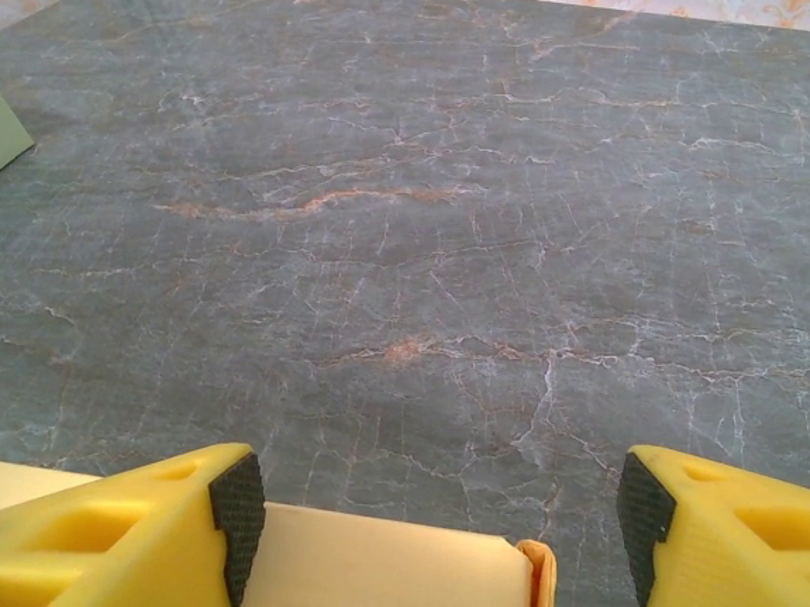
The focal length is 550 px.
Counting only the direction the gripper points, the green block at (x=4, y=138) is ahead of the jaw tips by twenty-nine centimetres.
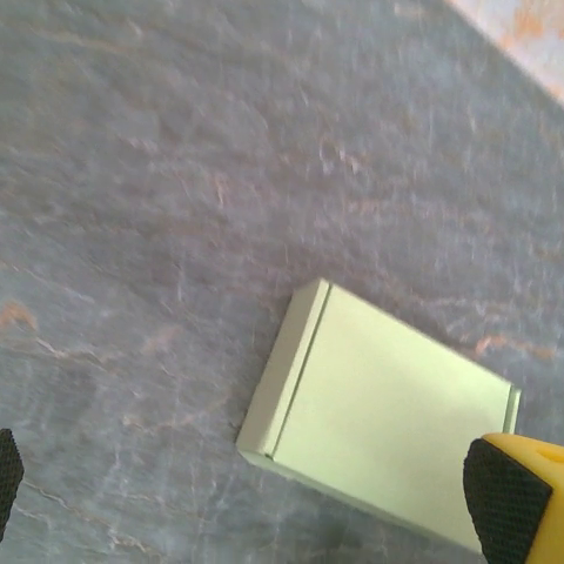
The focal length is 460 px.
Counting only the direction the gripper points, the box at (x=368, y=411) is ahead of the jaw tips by thirteen centimetres.
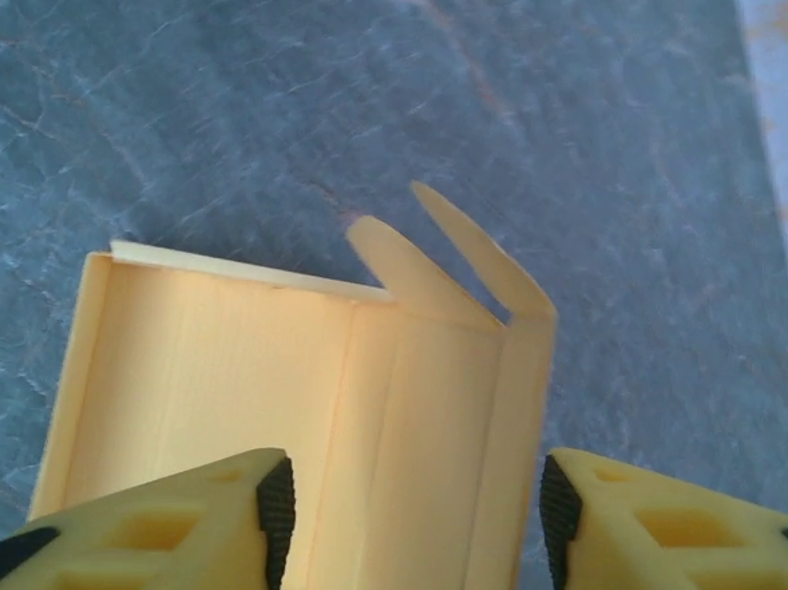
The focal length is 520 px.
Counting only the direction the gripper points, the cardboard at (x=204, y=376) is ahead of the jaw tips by ten centimetres.
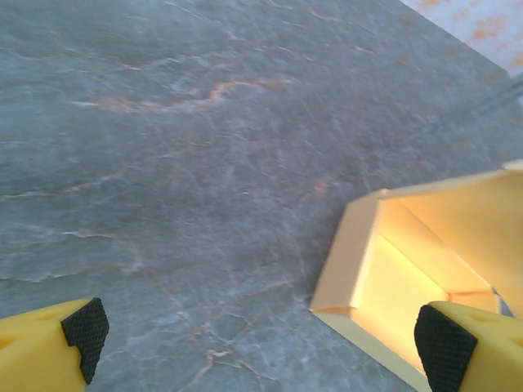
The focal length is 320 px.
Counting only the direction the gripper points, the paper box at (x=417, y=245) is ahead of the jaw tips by sixteen centimetres.
